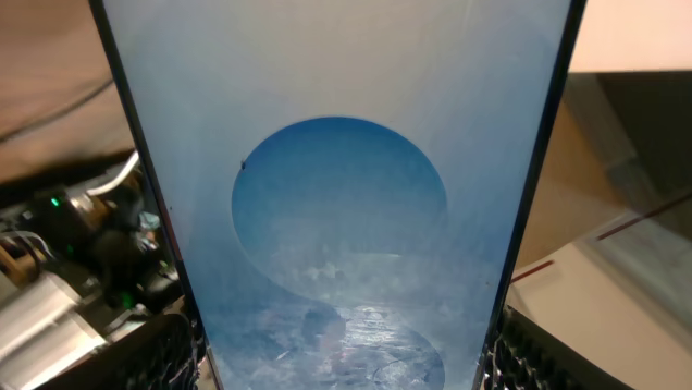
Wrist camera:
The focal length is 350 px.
Of the surface at (577,278) and the surface at (659,331), the camera is farther from the surface at (577,278).
When the surface at (622,96) and the surface at (651,337) are compared by camera distance, the farther is the surface at (651,337).
Between the surface at (294,245) and the surface at (534,267), the nearer to the camera turns out to be the surface at (294,245).
The distance of the surface at (659,331) from the surface at (556,139) is about 0.94 metres.
The range from the camera to the surface at (556,139) is 0.85 metres.
A string stretched from the surface at (294,245) to the surface at (577,278) would measure 2.50 metres.
